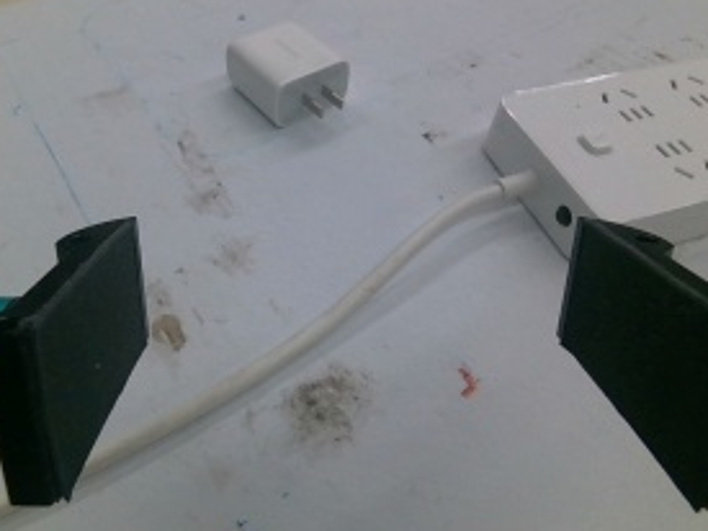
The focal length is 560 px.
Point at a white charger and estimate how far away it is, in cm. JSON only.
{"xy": [289, 76], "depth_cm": 27.6}
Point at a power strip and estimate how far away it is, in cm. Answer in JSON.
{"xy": [698, 140], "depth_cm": 25.1}
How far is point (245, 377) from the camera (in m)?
0.203
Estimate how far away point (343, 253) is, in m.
0.242
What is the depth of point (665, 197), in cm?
22.8
